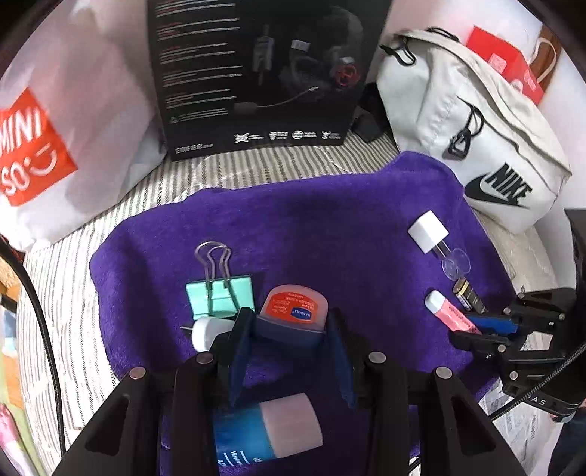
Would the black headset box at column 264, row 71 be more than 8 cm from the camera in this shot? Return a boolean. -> true
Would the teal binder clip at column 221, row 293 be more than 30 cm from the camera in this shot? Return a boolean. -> false
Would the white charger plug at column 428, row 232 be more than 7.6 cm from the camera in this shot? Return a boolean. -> true
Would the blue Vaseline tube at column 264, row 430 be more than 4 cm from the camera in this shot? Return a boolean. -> true
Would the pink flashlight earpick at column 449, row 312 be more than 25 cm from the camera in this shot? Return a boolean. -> false
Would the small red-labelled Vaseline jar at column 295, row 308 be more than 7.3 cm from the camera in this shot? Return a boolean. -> true
